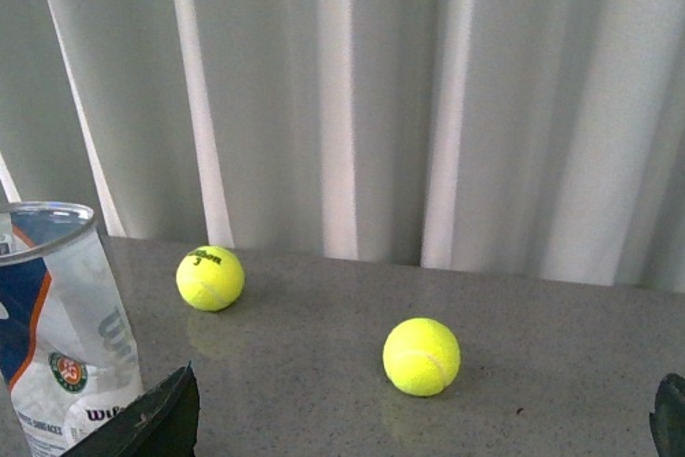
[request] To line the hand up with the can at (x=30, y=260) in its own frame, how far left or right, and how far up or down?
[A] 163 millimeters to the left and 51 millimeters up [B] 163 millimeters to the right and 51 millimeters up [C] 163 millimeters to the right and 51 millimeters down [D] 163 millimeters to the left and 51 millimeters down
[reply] D
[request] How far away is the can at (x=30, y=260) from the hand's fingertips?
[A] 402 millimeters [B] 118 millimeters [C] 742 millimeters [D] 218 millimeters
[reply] D
